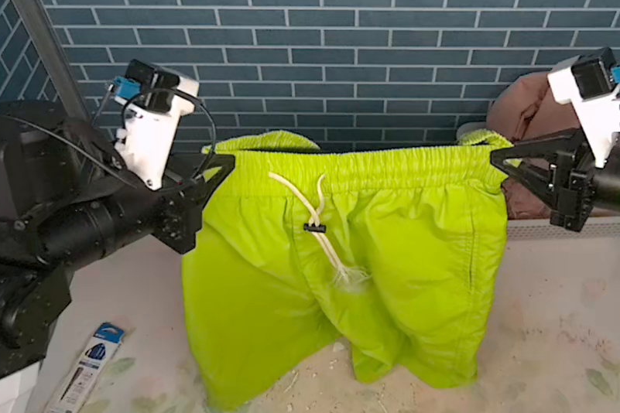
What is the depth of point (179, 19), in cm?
102.3
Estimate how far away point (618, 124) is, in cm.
48.1
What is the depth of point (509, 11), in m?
1.022
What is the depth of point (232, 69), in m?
1.130
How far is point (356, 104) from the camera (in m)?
1.191
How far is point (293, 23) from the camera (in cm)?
104.8
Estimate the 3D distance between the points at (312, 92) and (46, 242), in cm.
82.7
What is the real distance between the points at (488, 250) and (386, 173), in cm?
17.1
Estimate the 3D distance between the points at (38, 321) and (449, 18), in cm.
87.3
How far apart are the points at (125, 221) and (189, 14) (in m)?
0.692
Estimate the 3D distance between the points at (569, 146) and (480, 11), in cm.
60.3
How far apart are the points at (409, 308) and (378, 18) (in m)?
0.549
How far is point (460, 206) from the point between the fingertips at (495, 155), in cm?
6.8
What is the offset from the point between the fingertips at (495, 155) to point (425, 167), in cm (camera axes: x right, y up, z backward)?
-7.0, -1.2, 0.0
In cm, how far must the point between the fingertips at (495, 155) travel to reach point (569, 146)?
8.2
